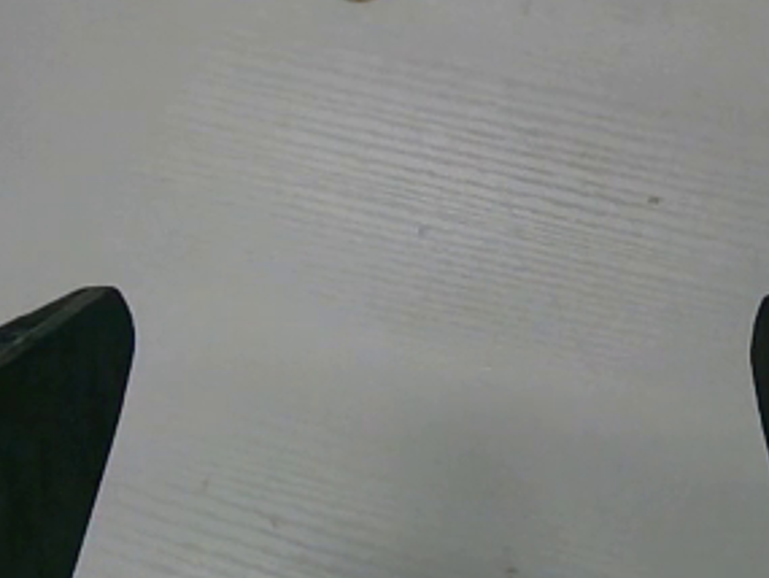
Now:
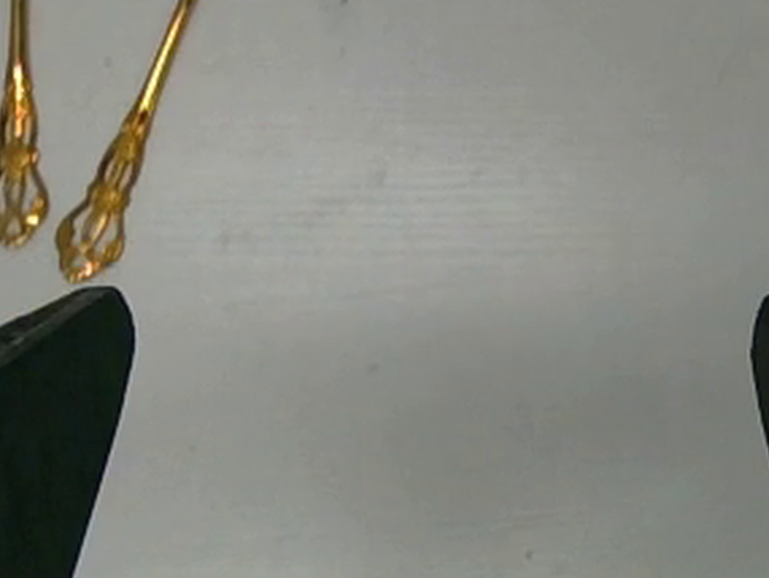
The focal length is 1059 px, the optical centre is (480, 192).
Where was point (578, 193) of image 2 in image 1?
out of view
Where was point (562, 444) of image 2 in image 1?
out of view
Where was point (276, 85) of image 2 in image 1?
out of view
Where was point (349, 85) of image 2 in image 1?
out of view
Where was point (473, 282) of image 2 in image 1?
out of view
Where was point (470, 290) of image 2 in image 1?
out of view
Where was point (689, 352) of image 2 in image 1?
out of view
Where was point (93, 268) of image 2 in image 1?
out of view
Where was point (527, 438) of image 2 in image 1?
out of view
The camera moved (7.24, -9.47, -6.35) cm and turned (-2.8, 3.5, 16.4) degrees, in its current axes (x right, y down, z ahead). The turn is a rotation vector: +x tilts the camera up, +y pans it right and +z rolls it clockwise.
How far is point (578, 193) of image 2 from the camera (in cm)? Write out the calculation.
Same point in image 1: out of view, so can't triangulate
Estimated depth ≈ 41.1 cm
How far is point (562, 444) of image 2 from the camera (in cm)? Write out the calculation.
Same point in image 1: out of view, so can't triangulate
Estimated depth ≈ 40.4 cm
